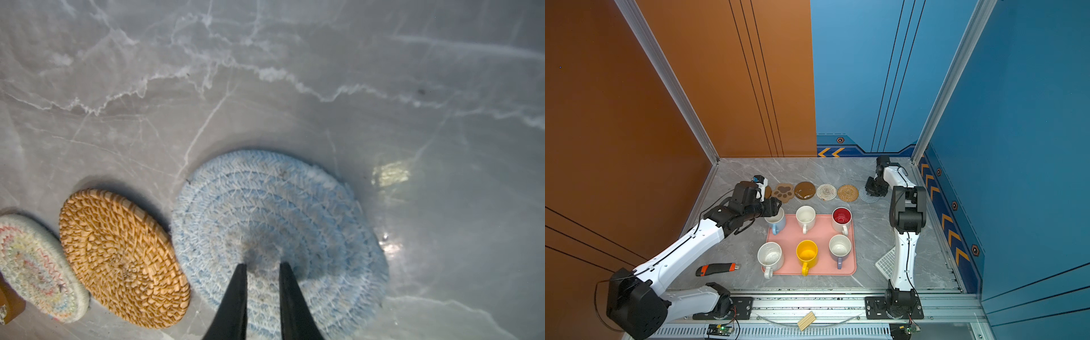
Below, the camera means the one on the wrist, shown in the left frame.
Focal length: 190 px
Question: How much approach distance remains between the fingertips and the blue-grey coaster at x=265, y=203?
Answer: The blue-grey coaster at x=265, y=203: 14 mm.

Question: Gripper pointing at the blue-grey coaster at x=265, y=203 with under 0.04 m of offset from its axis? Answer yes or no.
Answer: yes

